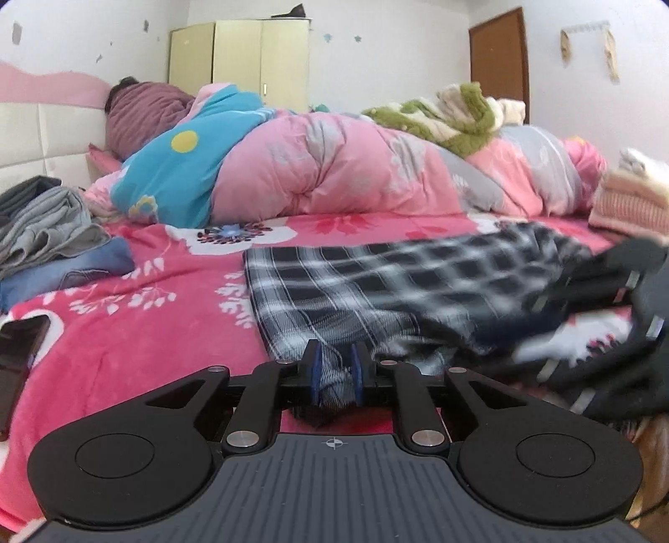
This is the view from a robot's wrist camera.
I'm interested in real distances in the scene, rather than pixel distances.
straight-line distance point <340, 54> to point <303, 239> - 2.596 m
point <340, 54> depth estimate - 2.279 m
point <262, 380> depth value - 0.087 m
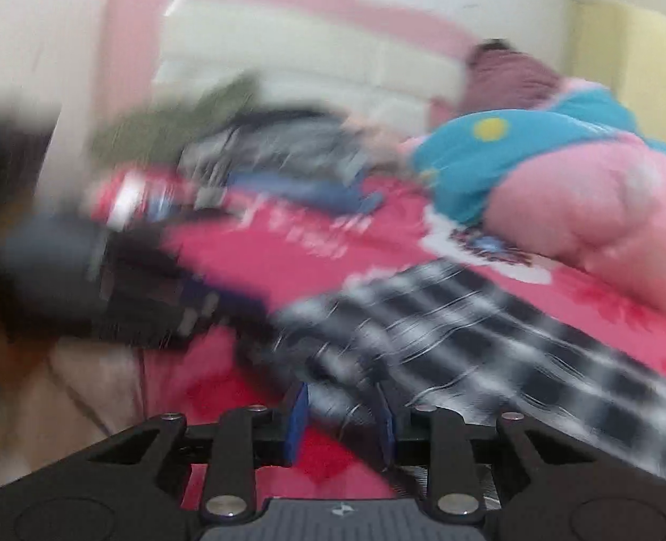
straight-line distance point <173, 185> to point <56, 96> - 0.502 m
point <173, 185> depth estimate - 0.585 m
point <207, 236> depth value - 0.428 m
